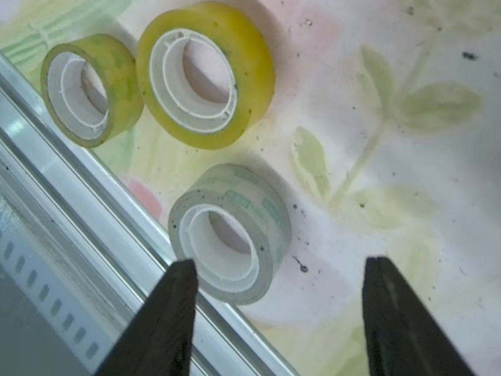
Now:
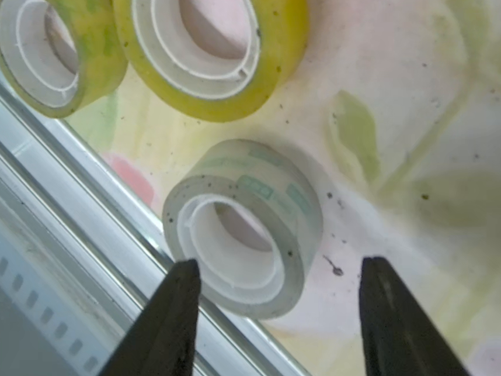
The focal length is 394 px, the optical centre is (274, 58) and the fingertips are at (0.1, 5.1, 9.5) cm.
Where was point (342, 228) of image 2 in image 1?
[305, 232]
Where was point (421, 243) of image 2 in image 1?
[362, 242]
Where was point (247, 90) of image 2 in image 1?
[229, 127]
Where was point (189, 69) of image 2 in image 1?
[189, 111]
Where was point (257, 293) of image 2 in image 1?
[239, 283]
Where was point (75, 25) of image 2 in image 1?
[106, 78]
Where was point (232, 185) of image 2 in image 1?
[219, 196]
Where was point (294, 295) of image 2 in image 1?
[266, 283]
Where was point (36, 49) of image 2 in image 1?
[74, 95]
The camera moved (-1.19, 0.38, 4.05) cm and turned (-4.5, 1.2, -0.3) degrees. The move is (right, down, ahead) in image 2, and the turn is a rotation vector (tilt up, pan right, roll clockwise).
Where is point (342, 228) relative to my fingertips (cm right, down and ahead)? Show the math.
In image 1: (305, 232)
Lens distortion: small
Without the rotation = (305, 232) rotated by (4.5, -1.2, 0.3) degrees = (295, 196)
Disparity in x = 295 - 342 = -47 px
Pixels from centre = 295 - 274 = 21 px
Depth = (focal length * move right - pixels from centre * move ahead) / disparity = (394 * (-1.19) - 21 * 4.05) / (-47) = (-468.86 - 85.05) / (-47) = -553.91 / (-47) = 11.8 cm
Right of the camera ~ 2.0 cm
Down from the camera ~ 4.8 cm
From the fingertips = (right, down, depth) - fingertips = (2.0, 4.8, 11.8) - (0.1, 5.1, 9.5) = (1.9, -0.3, 2.3) cm
Would the fingertips close on that exact spot? no
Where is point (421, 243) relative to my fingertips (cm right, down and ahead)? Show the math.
In image 1: (362, 242)
Lens distortion: small
Without the rotation = (362, 242) rotated by (4.5, -1.2, 0.3) degrees = (350, 205)
Disparity in x = 350 - 421 = -71 px
Pixels from centre = 350 - 274 = 76 px
Depth = (focal length * move right - pixels from centre * move ahead) / disparity = (394 * (-1.19) - 76 * 4.05) / (-71) = (-468.86 - 307.8) / (-71) = -776.66 / (-71) = 10.9 cm
Right of the camera ~ 4.1 cm
Down from the camera ~ 4.8 cm
From the fingertips = (right, down, depth) - fingertips = (4.1, 4.8, 10.9) - (0.1, 5.1, 9.5) = (4.0, -0.3, 1.4) cm
Would the fingertips close on that exact spot? maybe
